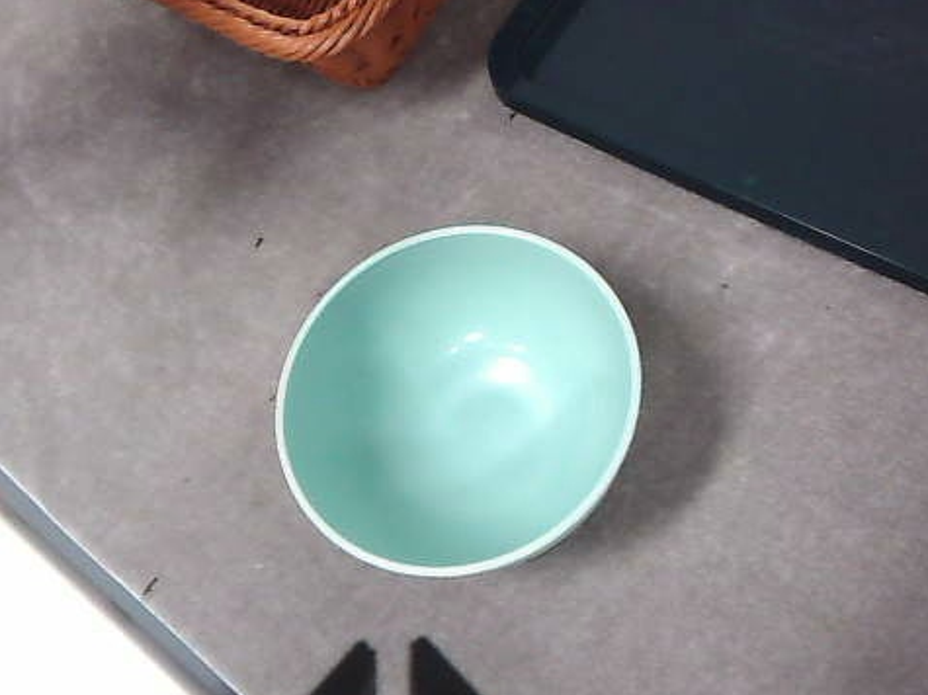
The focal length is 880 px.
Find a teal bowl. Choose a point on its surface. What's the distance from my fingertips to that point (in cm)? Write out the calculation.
Where the fingertips would meet: pixel (395, 669), depth ≈ 12.3 cm
Teal bowl: pixel (456, 401), depth ≈ 33.8 cm
Ahead = object depth - fingertip depth = 33.8 - 12.3 = 21.5 cm
Right of the fingertips ≈ 2.5 cm
Down from the fingertips ≈ -5.2 cm
Straight-line distance = √(ahead² + right² + down²) = √(21.5² + 2.5² + (-5.2)²) = 22.3 cm
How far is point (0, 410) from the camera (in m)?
0.413
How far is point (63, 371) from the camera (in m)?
0.408
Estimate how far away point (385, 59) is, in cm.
38.2
